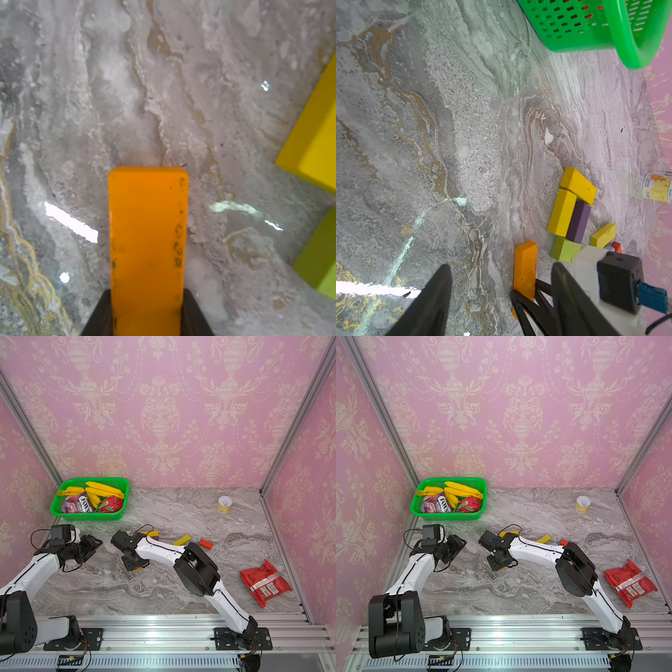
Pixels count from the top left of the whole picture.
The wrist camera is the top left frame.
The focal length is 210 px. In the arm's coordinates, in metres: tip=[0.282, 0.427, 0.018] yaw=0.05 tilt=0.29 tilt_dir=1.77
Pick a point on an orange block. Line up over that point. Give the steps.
Orange block: pixel (147, 242)
Spot straight below the gripper: (145, 302)
Gap right in the image ≈ 0.001 m
Gap up in the image ≈ 0.034 m
Image right, in the arm's axes = (cos(yaw), sin(yaw)) = (cos(0.05), sin(0.05)) = (0.999, 0.050)
Image up, in the arm's axes = (-sin(yaw), cos(yaw)) = (-0.050, 0.999)
Move = gap right · image right + gap up · image up = 0.001 · (0.999, 0.050) + 0.034 · (-0.050, 0.999) = (-0.001, 0.034) m
New position = tip + move = (0.282, 0.427) + (-0.001, 0.034) = (0.281, 0.461) m
Distance to move = √((-0.001)² + 0.034²) = 0.034 m
Lined up before the move (within 0.02 m)? 0.034 ≥ 0.02, so no
